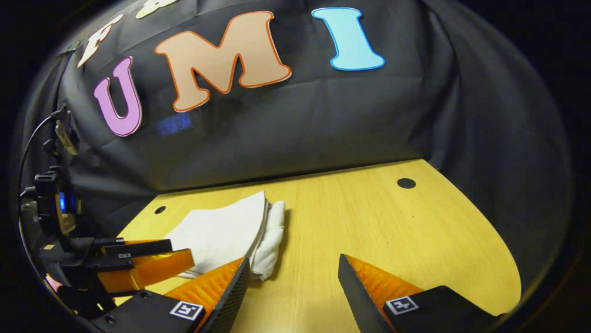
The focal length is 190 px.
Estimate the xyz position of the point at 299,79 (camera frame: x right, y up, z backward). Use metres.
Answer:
(0.010, 0.259, -0.449)

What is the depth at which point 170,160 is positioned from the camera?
0.58 metres

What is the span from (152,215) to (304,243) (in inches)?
23.66

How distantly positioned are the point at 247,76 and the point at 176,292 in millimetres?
521

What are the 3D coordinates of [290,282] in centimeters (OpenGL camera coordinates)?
(-0.8, -23.3, -27.9)

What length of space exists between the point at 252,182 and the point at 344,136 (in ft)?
1.18

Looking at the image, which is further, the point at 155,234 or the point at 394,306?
the point at 155,234

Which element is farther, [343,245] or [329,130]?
[329,130]

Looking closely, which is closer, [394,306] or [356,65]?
[394,306]

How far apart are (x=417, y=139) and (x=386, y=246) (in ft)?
1.41

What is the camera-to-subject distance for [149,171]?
58.8 cm

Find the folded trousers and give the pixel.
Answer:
[231, 233]

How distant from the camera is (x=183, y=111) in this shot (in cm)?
48.6

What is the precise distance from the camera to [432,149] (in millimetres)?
548

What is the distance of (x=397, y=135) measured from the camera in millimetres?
533

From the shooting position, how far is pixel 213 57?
15.69 inches

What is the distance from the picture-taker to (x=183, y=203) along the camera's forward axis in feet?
1.96

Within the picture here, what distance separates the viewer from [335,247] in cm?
34.0
